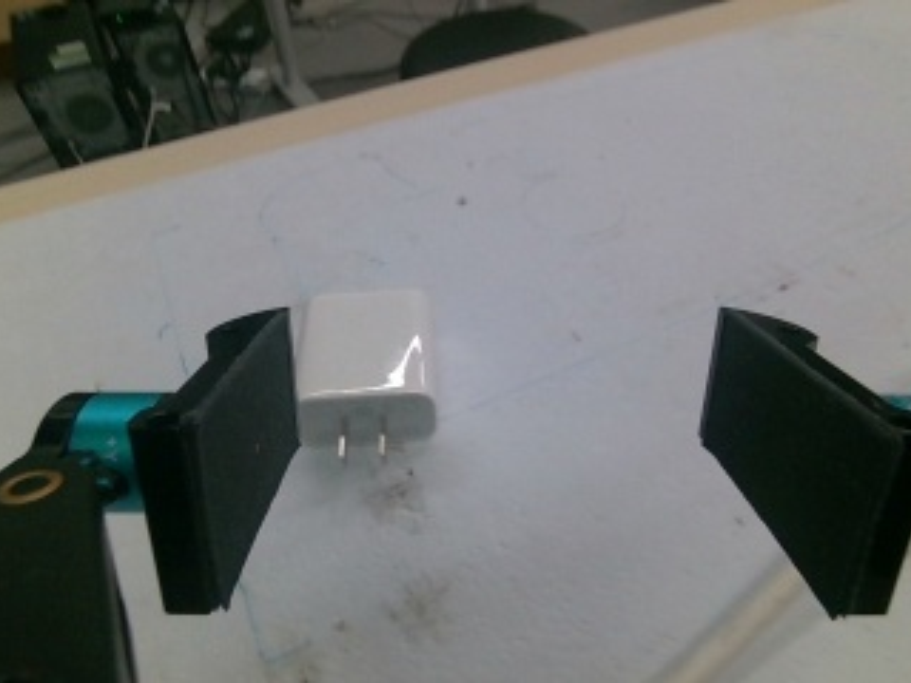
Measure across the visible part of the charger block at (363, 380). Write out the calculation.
True size ≈ 5.5 cm
Opposite edges: (359, 294), (367, 445)
Apparent size = √((367 − 359)² + (445 − 294)²) = 151 px
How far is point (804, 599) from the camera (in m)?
0.178
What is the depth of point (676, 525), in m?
0.194
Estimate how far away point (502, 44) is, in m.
0.933
